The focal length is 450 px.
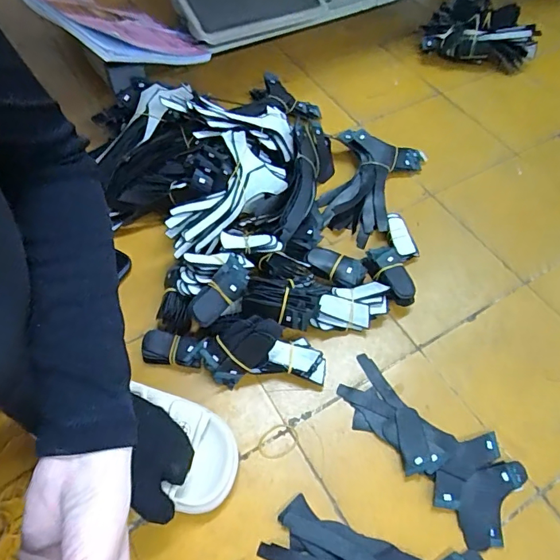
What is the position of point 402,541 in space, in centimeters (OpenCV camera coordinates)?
(12.5, 26.8, 46.5)

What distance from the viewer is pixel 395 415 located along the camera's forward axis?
535 mm

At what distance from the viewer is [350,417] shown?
54.1cm

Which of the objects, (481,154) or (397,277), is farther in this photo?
(481,154)

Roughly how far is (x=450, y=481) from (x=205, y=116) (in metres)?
0.54

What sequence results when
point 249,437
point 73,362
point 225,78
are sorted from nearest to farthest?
point 73,362, point 249,437, point 225,78

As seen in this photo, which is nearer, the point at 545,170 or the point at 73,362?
the point at 73,362

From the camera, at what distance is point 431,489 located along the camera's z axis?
0.49 metres

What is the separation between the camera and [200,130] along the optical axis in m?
0.63

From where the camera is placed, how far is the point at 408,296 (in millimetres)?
598

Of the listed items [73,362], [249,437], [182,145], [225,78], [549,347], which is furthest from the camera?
[225,78]

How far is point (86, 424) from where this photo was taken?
27.9cm

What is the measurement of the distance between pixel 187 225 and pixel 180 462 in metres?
0.29

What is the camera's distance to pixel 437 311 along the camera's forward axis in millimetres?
612

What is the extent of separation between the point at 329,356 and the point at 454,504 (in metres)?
0.21

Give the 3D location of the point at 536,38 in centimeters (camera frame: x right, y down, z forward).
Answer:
(47.5, -44.7, 83.9)

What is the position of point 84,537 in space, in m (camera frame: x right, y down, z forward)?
(-0.107, 0.141, 0.248)

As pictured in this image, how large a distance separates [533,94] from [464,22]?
0.18 m

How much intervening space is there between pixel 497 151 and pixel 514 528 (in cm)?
56.9

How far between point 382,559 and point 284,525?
10.2cm

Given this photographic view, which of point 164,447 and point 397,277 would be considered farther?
point 397,277

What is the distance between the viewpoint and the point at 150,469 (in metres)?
0.44

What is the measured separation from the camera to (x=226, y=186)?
0.65 meters
